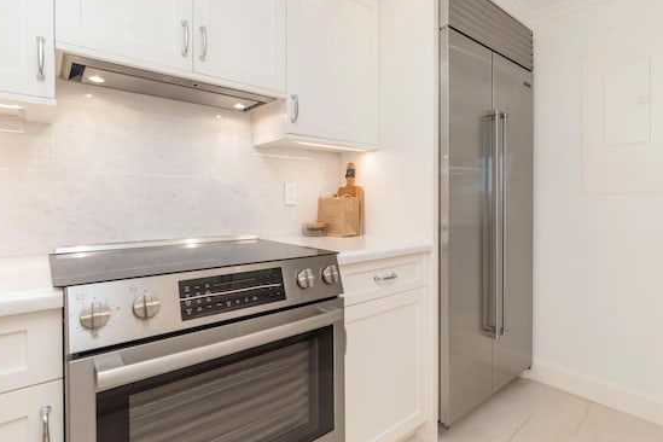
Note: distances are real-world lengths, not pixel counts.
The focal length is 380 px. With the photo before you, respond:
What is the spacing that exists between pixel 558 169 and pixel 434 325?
132cm

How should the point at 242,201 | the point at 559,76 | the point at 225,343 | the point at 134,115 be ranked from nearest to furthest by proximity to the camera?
the point at 225,343 → the point at 134,115 → the point at 242,201 → the point at 559,76

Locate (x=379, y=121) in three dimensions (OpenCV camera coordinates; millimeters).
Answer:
(259, -535, 2005)

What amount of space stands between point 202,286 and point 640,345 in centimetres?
230

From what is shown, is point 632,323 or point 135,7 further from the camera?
point 632,323

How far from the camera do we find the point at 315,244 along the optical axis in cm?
171

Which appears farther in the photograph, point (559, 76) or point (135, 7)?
point (559, 76)

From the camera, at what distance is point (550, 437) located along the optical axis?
6.13ft

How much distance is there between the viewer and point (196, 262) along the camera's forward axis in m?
1.16

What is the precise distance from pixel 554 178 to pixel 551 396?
1.30 meters

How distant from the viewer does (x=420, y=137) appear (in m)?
1.80

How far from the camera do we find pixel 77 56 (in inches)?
46.4

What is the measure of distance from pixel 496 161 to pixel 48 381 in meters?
1.99

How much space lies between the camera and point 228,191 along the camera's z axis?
5.93ft

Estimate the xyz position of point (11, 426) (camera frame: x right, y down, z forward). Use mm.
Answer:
(-696, 447, 853)

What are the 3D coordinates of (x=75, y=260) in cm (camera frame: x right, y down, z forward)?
(-82, 12, 123)

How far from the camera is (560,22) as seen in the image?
7.41ft

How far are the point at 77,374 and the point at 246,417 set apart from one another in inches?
19.5

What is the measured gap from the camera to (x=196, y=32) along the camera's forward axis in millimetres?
1362

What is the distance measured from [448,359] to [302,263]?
3.19 feet

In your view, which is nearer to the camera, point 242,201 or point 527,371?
point 242,201

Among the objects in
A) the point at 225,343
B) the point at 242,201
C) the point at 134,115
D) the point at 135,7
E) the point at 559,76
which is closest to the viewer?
the point at 225,343

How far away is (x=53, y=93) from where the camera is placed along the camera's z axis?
113cm
